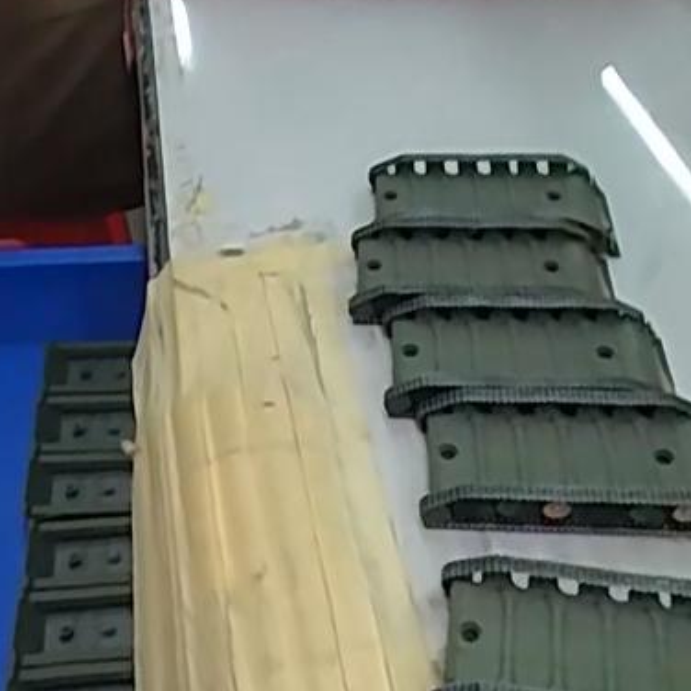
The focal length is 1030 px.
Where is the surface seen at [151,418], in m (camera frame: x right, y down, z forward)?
(-0.067, 0.025, 0.357)

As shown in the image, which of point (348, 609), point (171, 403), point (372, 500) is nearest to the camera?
point (348, 609)

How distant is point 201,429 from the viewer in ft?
1.105

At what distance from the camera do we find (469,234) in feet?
1.298

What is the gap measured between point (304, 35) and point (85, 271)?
0.708 ft

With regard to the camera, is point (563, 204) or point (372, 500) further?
point (563, 204)

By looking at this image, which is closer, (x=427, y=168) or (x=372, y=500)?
(x=372, y=500)

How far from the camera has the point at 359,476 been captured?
0.325 m

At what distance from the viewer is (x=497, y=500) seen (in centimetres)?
30.7

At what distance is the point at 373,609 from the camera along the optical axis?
0.959 ft

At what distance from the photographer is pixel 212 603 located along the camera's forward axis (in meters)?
0.292

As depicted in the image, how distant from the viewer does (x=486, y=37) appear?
56.1 cm

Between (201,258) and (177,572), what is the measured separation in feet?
0.457

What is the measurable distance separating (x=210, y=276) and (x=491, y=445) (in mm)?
132

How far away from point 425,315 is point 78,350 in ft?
1.196

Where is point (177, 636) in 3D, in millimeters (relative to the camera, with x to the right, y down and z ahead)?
(-47, 81, 292)

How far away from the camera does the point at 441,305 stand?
36.3 centimetres

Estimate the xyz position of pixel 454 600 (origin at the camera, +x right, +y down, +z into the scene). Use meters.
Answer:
(0.030, 0.069, 0.287)

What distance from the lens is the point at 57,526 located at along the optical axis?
580 millimetres

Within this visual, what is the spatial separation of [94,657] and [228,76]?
1.027 feet

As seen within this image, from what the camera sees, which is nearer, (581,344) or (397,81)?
(581,344)

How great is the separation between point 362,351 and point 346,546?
8.6 cm

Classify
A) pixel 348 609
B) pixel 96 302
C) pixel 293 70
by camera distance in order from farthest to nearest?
pixel 96 302
pixel 293 70
pixel 348 609
